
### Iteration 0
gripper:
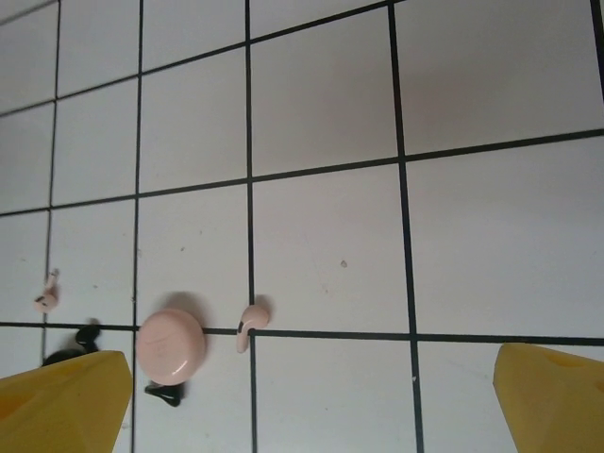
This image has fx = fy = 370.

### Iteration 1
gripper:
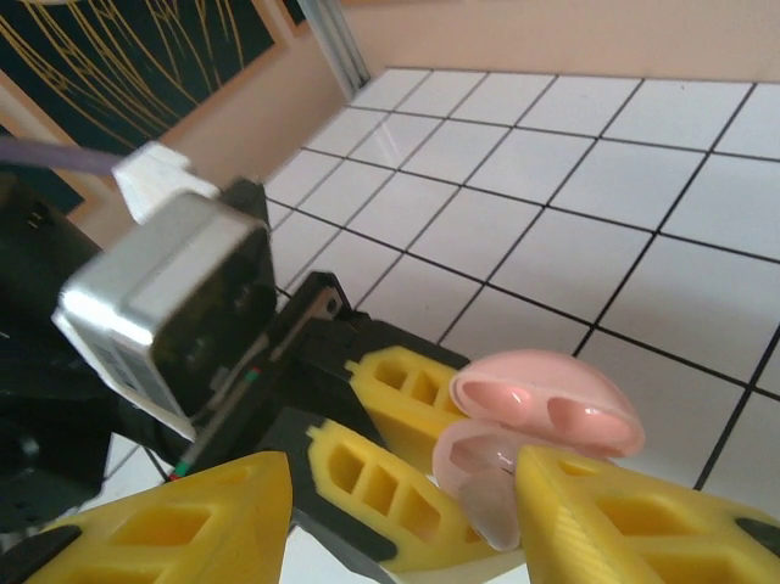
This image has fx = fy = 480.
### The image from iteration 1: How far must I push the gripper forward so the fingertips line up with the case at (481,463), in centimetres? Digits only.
2.0

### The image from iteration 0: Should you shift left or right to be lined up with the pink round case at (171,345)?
left

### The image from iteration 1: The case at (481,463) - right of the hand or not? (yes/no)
Yes.

